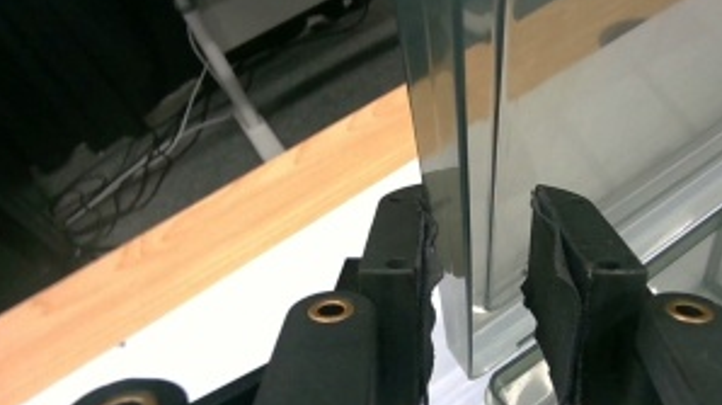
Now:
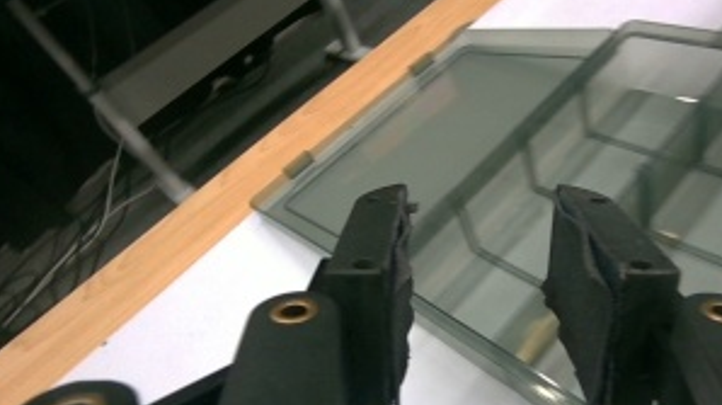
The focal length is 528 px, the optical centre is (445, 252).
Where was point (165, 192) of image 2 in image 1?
[240, 124]
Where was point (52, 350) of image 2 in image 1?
[70, 323]
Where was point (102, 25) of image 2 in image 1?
out of view
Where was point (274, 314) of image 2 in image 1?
on the gripper
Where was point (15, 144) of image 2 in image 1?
[108, 47]
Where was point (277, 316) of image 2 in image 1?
on the gripper
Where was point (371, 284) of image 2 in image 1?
on the gripper
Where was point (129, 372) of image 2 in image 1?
hidden
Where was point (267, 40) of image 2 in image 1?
out of view
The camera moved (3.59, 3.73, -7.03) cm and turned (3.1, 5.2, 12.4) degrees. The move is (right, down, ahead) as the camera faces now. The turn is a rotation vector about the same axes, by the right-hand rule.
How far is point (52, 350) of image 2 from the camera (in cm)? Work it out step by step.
In image 1: (70, 323)
Lens distortion: small
Without the rotation = (70, 323) rotated by (-3.1, -5.2, -12.4) degrees = (17, 450)
Shift in y = 450 − 350 = 100 px
Pixels from centre = 450 − 252 = 198 px
Depth = (focal length × move down − pixels from centre × move ahead) / shift = (528 × 3.73 − 198 × (-7.03)) / 100 = (1969.44 − (-1391.94)) / 100 = 3361.38 / 100 = 33.6 cm
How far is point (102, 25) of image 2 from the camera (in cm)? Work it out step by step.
In image 1: out of view, so can't triangulate
Depth ≈ 148.0 cm
